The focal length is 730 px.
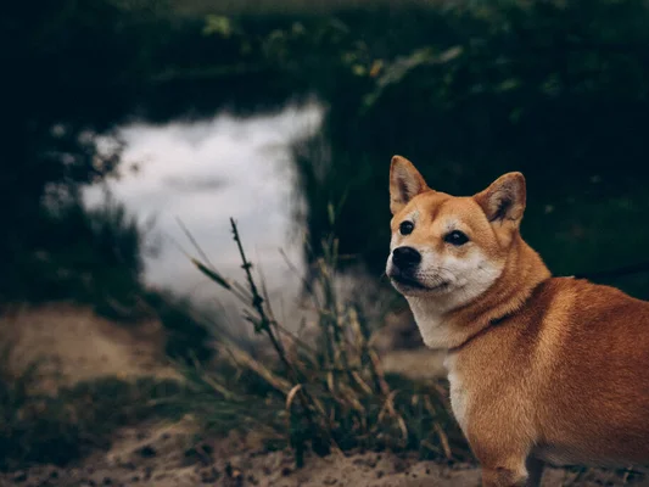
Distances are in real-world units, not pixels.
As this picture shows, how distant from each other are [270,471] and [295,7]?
953 cm

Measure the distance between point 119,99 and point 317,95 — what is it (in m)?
2.24

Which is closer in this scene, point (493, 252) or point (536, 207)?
point (493, 252)

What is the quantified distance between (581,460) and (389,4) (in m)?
8.15

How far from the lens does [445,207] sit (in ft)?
9.68

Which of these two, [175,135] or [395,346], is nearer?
[395,346]

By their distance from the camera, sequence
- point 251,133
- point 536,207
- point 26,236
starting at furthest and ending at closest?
point 251,133 → point 26,236 → point 536,207

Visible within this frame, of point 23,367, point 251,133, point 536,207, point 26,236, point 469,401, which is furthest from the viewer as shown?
point 251,133

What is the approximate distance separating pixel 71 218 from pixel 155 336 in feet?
5.93

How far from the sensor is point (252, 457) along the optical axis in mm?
4414

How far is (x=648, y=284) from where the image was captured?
421 cm

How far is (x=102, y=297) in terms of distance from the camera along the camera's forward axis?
24.3 feet

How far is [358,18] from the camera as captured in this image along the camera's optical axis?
1026cm

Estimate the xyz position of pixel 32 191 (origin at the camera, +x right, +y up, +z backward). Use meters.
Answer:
(-2.82, 0.50, -7.06)

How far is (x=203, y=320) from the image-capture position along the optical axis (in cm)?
613

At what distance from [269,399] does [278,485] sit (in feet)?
2.25

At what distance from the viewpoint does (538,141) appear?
13.9ft

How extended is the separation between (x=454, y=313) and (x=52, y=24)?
525 centimetres

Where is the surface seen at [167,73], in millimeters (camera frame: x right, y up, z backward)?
(-1877, 2031, -8726)

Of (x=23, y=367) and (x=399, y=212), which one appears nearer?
(x=399, y=212)

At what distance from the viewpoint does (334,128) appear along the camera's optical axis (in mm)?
7519

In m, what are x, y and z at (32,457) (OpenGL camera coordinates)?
(-1.90, -1.39, -4.76)

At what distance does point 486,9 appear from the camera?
4.89 metres
